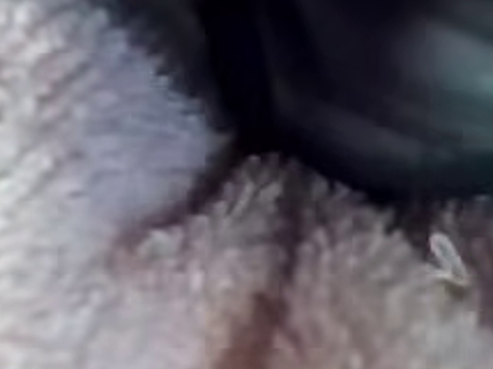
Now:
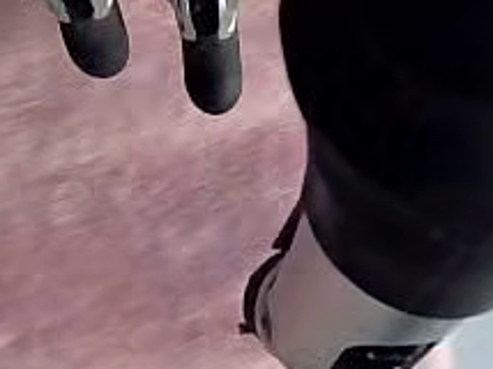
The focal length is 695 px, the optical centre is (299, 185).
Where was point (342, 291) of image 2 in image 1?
moved
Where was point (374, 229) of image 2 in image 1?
on the gripper
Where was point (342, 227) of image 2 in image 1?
on the gripper
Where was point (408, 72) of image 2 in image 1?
on the gripper
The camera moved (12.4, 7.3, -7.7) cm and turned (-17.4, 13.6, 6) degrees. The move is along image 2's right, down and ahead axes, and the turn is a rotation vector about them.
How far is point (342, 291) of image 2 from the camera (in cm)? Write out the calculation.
In image 1: it moved, so can't triangulate
Estimated depth ≈ 10.0 cm
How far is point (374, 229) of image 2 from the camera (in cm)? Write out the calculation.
In image 1: it moves with the camera, so can't triangulate
Estimated depth ≈ 8.5 cm
